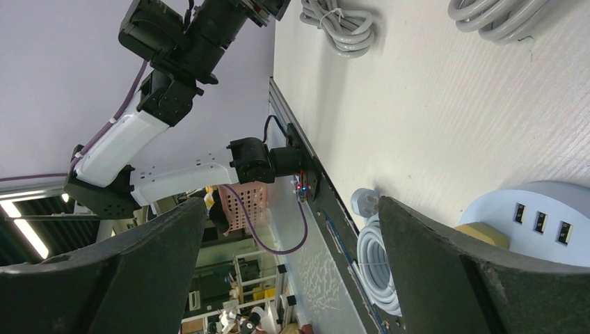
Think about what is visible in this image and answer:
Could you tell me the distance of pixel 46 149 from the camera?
0.790m

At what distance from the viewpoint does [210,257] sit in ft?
18.135

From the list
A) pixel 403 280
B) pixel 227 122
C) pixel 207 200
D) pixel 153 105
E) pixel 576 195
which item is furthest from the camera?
pixel 207 200

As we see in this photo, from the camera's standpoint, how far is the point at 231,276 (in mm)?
5107

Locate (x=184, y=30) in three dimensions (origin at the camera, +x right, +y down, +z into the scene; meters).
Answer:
(-0.135, -0.172, 0.373)

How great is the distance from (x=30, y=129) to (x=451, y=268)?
97.4cm

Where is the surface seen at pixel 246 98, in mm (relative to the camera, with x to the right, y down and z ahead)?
(-136, -202, 874)

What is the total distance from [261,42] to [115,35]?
1.111 feet

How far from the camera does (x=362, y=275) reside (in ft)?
1.169

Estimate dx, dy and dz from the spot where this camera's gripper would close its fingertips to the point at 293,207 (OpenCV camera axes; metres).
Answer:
(0.001, 0.087, 0.637)

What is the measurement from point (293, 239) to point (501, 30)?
709 millimetres

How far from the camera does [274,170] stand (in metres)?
0.604

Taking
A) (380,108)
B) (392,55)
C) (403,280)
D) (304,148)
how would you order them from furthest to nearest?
1. (304,148)
2. (380,108)
3. (392,55)
4. (403,280)

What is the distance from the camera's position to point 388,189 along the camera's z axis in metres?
0.358

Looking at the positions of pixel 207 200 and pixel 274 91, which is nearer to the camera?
pixel 274 91

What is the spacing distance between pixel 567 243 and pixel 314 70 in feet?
1.448

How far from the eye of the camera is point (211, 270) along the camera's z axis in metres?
5.228

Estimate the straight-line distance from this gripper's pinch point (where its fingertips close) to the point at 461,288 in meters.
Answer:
0.087

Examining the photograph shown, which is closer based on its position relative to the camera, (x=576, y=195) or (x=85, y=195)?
(x=576, y=195)

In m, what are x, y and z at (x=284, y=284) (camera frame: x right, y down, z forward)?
(-0.028, 0.380, 0.983)

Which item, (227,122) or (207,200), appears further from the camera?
(207,200)

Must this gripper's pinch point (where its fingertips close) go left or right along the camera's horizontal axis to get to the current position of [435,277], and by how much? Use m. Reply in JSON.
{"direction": "right", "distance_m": 0.044}

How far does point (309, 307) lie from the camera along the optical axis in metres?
0.764

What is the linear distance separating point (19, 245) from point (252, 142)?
9.442 ft

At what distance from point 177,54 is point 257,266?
5302 millimetres

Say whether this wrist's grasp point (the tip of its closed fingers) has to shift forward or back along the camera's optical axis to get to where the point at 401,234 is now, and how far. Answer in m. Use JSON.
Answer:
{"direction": "back", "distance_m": 0.033}

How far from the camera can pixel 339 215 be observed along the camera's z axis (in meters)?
0.504
